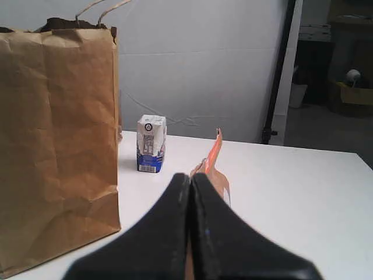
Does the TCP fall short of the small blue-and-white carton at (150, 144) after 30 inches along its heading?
no

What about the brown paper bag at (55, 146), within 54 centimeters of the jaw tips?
yes

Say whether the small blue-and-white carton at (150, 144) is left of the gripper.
yes

